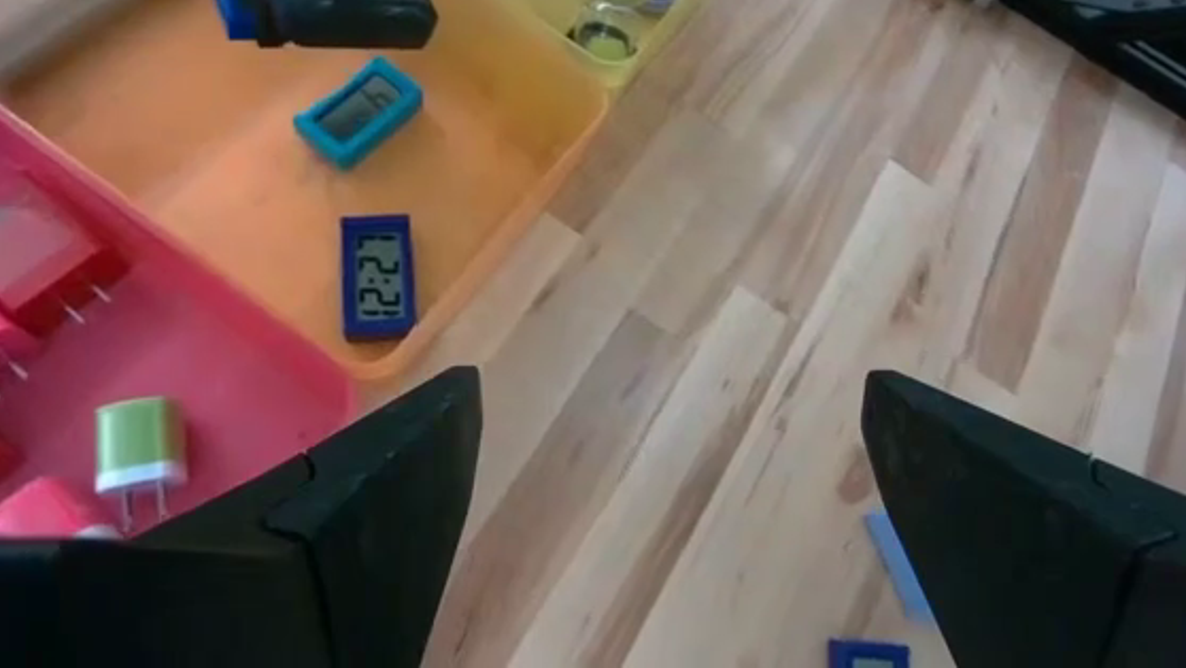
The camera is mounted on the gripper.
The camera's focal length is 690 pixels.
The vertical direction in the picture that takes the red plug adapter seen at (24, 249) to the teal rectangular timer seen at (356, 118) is up.
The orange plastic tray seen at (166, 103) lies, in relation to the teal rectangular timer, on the left side of it in the image.
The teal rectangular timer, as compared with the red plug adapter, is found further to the right in the image.
